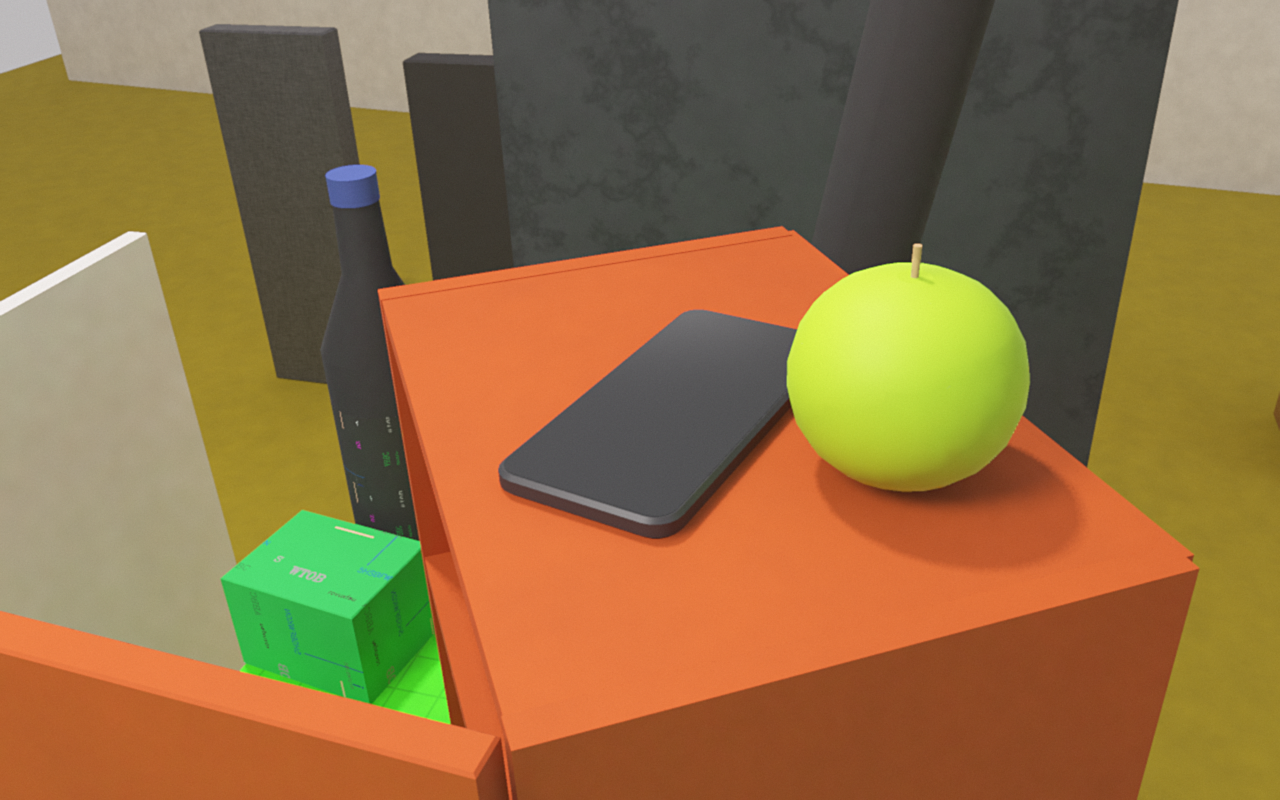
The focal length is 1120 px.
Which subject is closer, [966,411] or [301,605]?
[966,411]

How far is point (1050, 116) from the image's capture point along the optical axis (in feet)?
3.016

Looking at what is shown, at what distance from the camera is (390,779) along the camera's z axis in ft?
0.915

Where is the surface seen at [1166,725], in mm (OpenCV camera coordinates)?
(775, 479, 1645)

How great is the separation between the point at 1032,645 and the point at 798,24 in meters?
0.735

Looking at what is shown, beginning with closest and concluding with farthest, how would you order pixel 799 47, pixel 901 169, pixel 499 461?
1. pixel 499 461
2. pixel 901 169
3. pixel 799 47

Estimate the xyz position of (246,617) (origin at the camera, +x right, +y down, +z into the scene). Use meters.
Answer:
(-0.252, 0.139, 0.716)

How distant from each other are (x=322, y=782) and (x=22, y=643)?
9.9cm

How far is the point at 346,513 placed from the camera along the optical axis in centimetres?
218.7

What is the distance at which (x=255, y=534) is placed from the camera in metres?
2.138

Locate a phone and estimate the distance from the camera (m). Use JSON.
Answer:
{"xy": [660, 426], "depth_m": 0.387}

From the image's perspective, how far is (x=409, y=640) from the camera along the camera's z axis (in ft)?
2.409

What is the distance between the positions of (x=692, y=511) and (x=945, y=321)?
0.096 metres

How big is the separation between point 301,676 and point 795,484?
1.542 feet

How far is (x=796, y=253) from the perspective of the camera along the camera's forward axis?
0.537 metres

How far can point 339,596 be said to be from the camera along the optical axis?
68.7 cm

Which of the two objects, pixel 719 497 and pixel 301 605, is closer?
pixel 719 497

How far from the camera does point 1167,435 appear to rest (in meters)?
2.325
